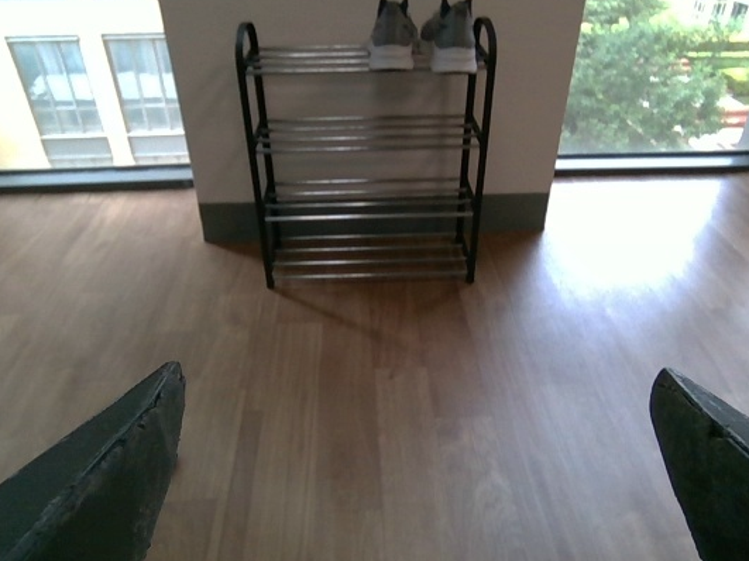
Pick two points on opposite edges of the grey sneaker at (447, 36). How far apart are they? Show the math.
Physical size ≈ 10.0 cm
Opposite edges: (422, 38), (473, 34)
Size in the image = √((473 - 422)² + (38 - 34)²) = 51 px
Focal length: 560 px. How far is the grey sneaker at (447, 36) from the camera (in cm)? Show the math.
Distance from the camera = focal length × physical size / size in the image = 560 × 10.0 / 51 = 109.8 cm
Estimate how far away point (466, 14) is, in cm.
108.4
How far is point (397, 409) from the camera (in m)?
0.94
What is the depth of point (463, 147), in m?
1.30
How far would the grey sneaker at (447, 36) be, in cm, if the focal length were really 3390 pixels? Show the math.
Distance from the camera = focal length × physical size / size in the image = 3390 × 10.0 / 51 = 664.7 cm
